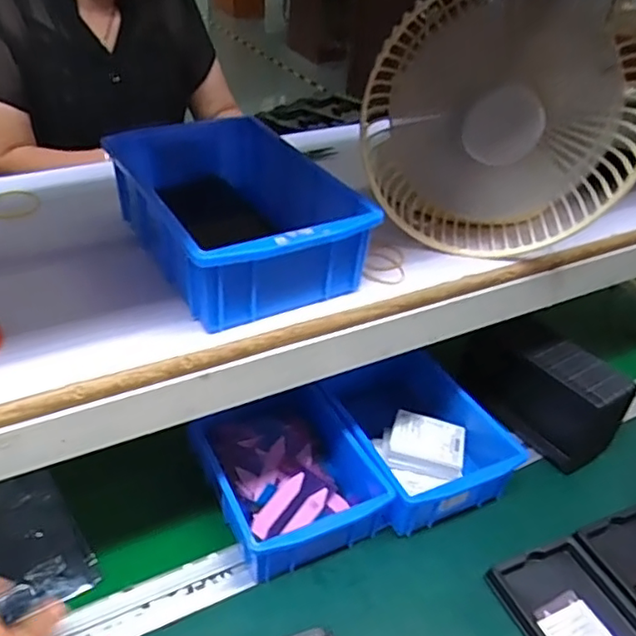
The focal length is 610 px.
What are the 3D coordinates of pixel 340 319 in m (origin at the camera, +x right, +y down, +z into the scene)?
(0.016, 0.002, 0.434)

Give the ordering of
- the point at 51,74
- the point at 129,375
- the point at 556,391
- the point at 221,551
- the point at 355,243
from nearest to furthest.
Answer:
the point at 129,375 < the point at 355,243 < the point at 221,551 < the point at 556,391 < the point at 51,74

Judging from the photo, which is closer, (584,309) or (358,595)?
(358,595)

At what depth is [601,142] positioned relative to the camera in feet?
1.529

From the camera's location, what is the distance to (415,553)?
21.15 inches

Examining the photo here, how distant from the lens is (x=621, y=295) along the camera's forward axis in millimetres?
884

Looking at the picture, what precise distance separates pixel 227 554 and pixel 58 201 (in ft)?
1.105

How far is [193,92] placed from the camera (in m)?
1.105

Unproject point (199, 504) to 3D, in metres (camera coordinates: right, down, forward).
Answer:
(-0.111, 0.175, 0.553)

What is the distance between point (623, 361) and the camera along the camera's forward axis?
34.85 inches

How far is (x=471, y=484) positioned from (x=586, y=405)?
14.7 cm

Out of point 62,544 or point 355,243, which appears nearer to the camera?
point 355,243

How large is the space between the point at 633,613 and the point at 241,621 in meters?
0.323

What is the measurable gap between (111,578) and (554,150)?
19.65 inches

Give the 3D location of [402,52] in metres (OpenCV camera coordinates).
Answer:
(0.060, -0.190, 0.460)

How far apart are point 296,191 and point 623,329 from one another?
2.008 ft

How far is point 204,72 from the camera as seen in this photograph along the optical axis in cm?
109.0

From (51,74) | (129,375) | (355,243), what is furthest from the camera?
(51,74)

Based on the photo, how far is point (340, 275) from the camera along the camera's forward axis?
426 millimetres

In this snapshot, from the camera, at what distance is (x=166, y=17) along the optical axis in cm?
99.5

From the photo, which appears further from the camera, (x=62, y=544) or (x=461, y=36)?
(x=62, y=544)

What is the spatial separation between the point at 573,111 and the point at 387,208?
0.152 meters

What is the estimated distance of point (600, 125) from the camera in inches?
18.27
